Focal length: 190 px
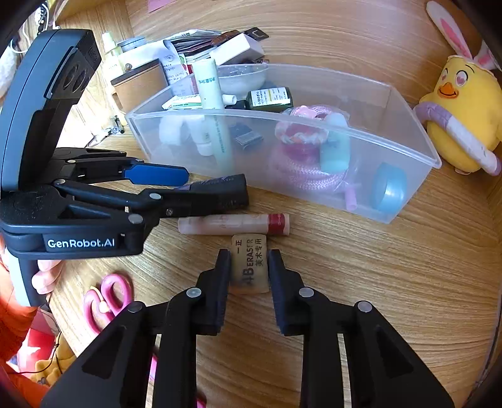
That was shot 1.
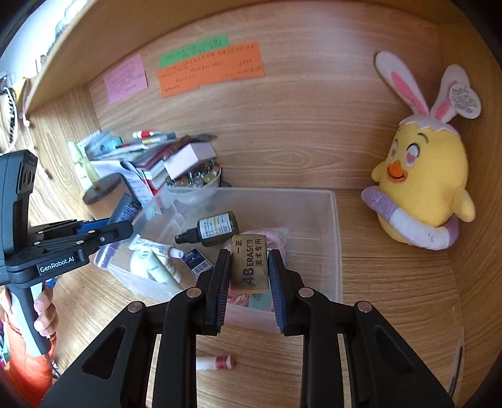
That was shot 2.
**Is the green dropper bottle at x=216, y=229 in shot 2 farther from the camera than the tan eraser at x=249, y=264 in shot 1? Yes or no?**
yes

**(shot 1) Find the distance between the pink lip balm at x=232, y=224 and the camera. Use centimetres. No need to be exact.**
13 cm

